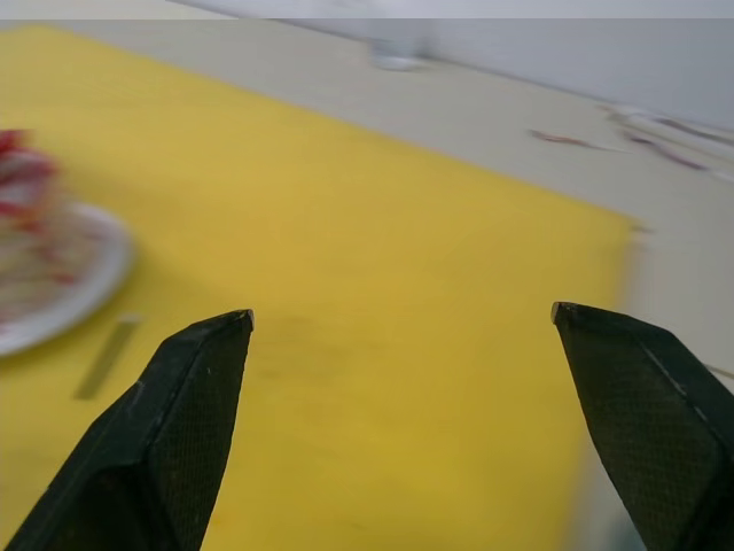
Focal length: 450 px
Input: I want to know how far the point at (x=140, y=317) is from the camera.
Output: The depth is 235 mm.
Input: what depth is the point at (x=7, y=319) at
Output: It's roughly 204 mm from the lens.
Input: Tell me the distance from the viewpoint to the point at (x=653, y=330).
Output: 76 mm.
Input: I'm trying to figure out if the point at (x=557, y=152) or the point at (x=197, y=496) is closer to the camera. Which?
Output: The closer one is the point at (x=197, y=496).
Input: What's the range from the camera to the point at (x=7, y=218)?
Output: It's 197 mm away.
